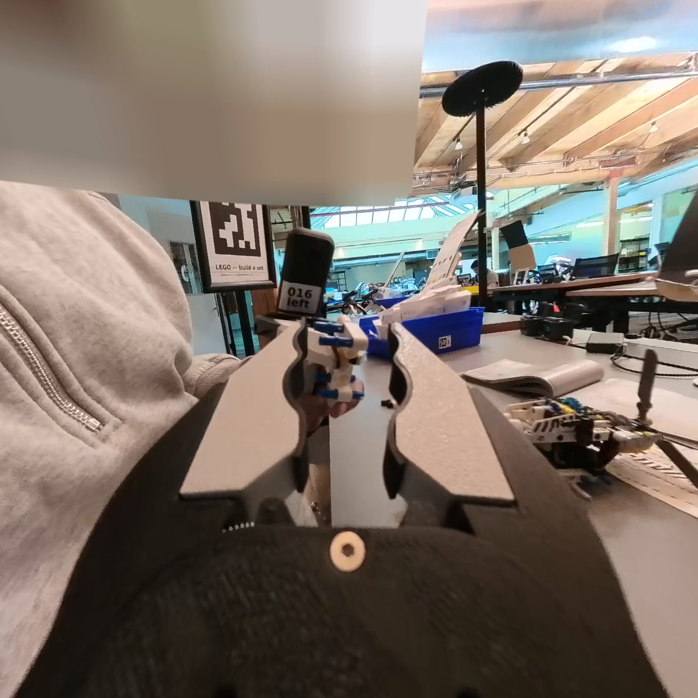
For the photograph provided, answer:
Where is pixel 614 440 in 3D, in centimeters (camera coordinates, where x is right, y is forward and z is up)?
(22.4, 24.7, -7.8)

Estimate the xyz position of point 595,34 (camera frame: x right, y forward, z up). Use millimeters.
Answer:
(1788, 2125, 2281)

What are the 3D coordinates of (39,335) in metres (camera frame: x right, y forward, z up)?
(-0.145, 0.137, 0.007)

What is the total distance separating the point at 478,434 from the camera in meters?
0.08

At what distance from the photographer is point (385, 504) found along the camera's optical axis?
0.25m

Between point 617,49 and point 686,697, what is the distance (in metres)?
3.74

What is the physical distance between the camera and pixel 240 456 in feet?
0.23

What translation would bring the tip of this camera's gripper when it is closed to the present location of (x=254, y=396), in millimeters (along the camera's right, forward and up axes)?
(-28, -65, -29)

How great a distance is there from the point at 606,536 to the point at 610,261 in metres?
3.51

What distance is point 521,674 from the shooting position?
1.50 inches

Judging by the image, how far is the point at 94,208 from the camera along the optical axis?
23.0 centimetres

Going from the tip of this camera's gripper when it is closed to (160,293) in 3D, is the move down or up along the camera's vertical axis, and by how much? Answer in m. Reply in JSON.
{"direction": "up", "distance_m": 0.035}

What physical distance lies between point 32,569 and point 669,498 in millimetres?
383

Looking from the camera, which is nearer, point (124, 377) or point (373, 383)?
point (124, 377)

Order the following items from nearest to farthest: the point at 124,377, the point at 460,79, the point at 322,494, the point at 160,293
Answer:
the point at 124,377, the point at 160,293, the point at 322,494, the point at 460,79

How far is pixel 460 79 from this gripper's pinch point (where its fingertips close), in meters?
2.02

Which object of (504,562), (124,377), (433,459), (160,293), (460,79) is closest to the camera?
(504,562)

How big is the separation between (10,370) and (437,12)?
3048 millimetres

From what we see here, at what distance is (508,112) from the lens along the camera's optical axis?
466.9cm

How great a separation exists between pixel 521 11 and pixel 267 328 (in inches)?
125.05

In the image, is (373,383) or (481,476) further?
(373,383)

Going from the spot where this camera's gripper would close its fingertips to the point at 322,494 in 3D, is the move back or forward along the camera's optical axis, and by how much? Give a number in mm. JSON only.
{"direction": "forward", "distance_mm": 134}

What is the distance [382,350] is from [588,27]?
311.1cm

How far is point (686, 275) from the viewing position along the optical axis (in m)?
0.40

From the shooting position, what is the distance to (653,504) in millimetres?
219

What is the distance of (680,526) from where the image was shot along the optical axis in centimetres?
19.9
